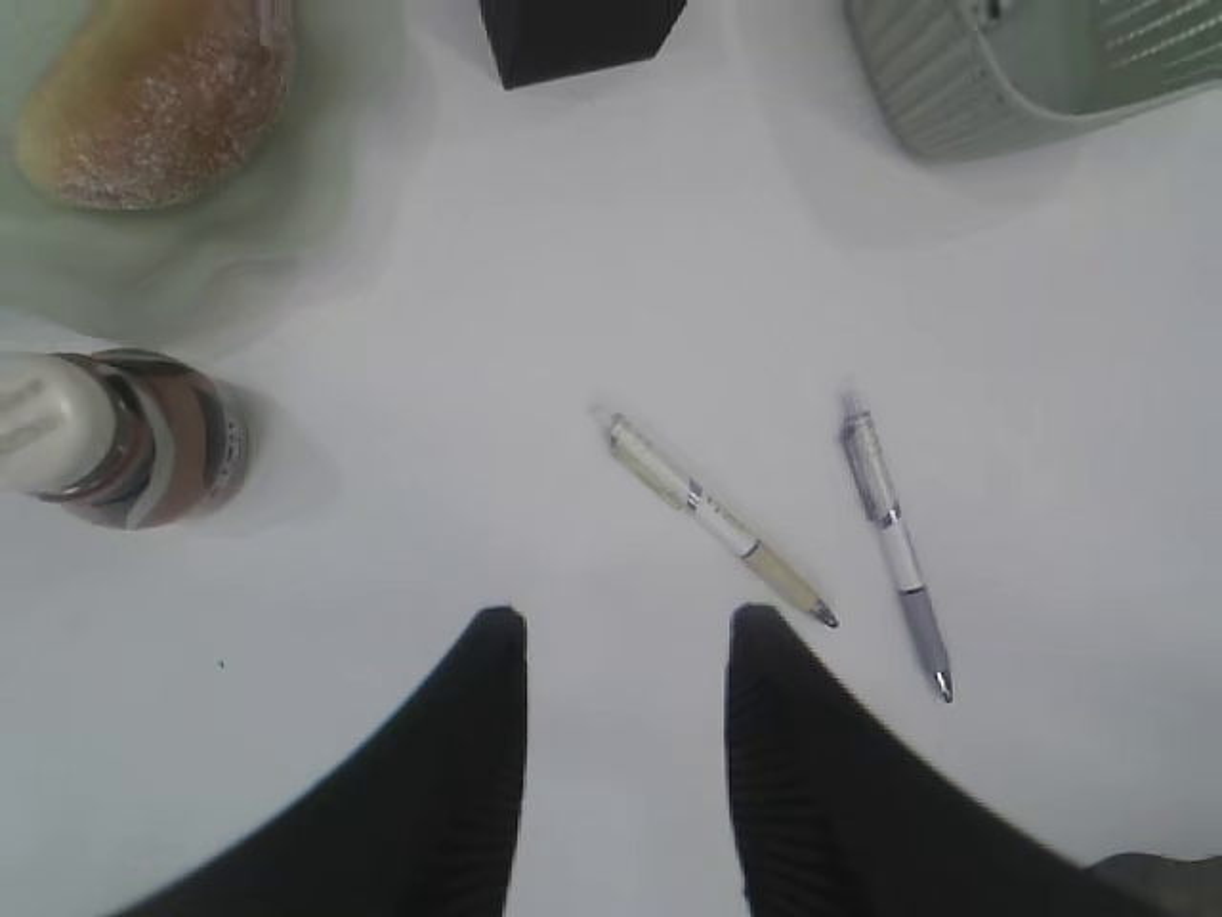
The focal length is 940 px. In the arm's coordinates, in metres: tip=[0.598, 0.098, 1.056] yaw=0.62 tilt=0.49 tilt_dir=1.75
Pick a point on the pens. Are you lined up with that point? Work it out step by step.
Pens: at (718, 520)
Spot straight below the gripper: (470, 550)
Gap right in the image ≈ 0.108 m
Gap up in the image ≈ 0.013 m
Image right, in the arm's axes = (cos(yaw), sin(yaw)) = (cos(0.62), sin(0.62)) = (0.814, 0.581)
Image up, in the arm's axes = (-sin(yaw), cos(yaw)) = (-0.581, 0.814)
Move = gap right * image right + gap up * image up = 0.108 * (0.814, 0.581) + 0.013 * (-0.581, 0.814) = (0.080, 0.073) m
New position = tip + move = (0.598, 0.098) + (0.080, 0.073) = (0.678, 0.171) m
Distance to move = sqrt(0.080^2 + 0.073^2) = 0.108 m
Lined up (within 0.02 m)? 0.108 >= 0.02, so no
